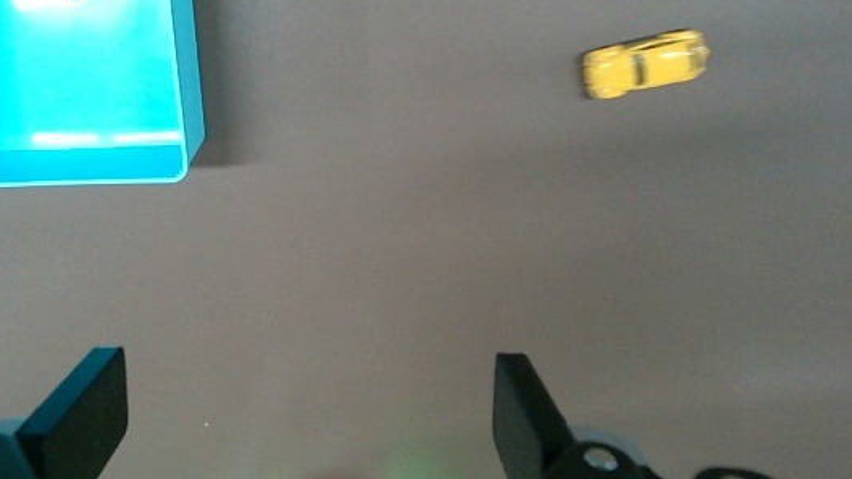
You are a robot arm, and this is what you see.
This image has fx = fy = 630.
Can u tell how long the car at (670, 57) is
1: 2.3 inches
2: 8.5 inches
3: 4.5 inches
4: 16.1 inches
-> 3
How far off is the car at (670, 57) from whoever took this picture?
1: 45.6 inches
2: 22.2 inches
-> 2
Is the breadth of the car at (670, 57) smaller than 3 inches?
1: No
2: Yes
-> 2
